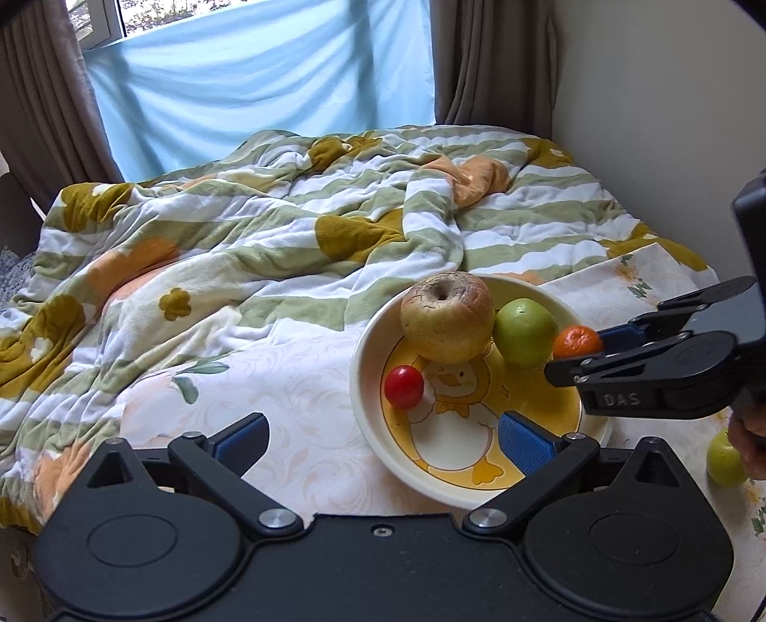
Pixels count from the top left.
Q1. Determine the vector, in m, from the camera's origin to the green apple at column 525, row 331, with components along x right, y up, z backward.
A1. 0.101, 0.002, -0.241

